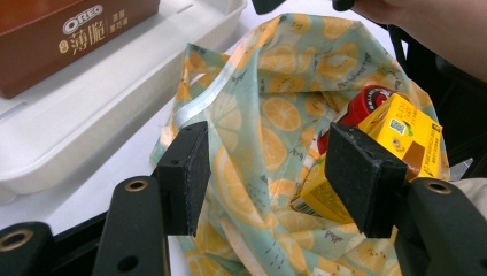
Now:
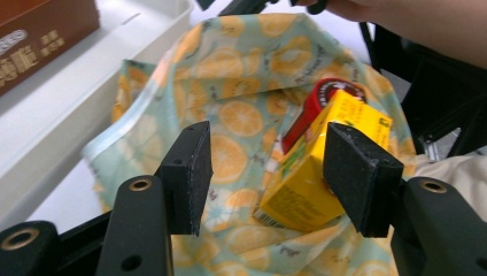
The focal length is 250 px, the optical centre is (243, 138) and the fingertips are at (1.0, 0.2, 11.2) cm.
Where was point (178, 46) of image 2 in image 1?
[260, 34]
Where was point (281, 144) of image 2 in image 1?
[317, 143]
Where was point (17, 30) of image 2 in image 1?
[97, 5]
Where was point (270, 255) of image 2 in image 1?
[315, 238]
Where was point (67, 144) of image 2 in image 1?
[133, 110]
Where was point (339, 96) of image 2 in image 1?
[395, 99]
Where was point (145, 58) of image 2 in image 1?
[201, 45]
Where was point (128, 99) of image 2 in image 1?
[190, 79]
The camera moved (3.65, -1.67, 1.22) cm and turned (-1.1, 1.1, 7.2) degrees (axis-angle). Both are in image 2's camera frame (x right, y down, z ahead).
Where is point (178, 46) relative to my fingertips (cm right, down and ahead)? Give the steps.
In image 1: (260, 34)
Lens distortion: small
With the camera's turn undone = (260, 34) rotated by (1.1, -1.1, -7.2) degrees = (242, 27)
Shift in x = 242 − 178 = 64 px
Pixels from centre = 242 − 243 = -1 px
Depth = (focal length × move right − pixels from centre × move ahead) / shift = (250 × 3.65 − (-1) × 1.22) / 64 = (912.5 − (-1.22)) / 64 = 913.72 / 64 = 14.3 cm
Right of the camera = (x − centre x) × depth / focal length = (178 − 243) × 14.3 / 250 = -3.7 cm
Down from the camera = (y − centre y) × depth / focal length = (46 − 138) × 14.3 / 250 = -5.3 cm
Offset = (right, down, depth) − fingertips = (-3.7, -5.3, 14.3) − (1.0, 0.2, 11.2) = (-4.7, -5.5, 3.1) cm
Between the fingers? no
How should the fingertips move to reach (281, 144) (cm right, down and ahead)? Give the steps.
In image 1: (317, 143)
Lens distortion: small
With the camera's turn undone = (317, 143) rotated by (1.1, -1.1, -7.2) degrees = (312, 129)
Shift in x = 312 − 281 = 31 px
Pixels from centre = 312 − 243 = 69 px
Depth = (focal length × move right − pixels from centre × move ahead) / shift = (250 × 3.65 − 69 × 1.22) / 31 = (912.5 − 84.18) / 31 = 828.32 / 31 = 26.7 cm
Right of the camera = (x − centre x) × depth / focal length = (281 − 243) × 26.7 / 250 = 4.1 cm
Down from the camera = (y − centre y) × depth / focal length = (144 − 138) × 26.7 / 250 = 0.6 cm
Offset = (right, down, depth) − fingertips = (4.1, 0.6, 26.7) − (1.0, 0.2, 11.2) = (3.1, 0.4, 15.5) cm
Between the fingers? no
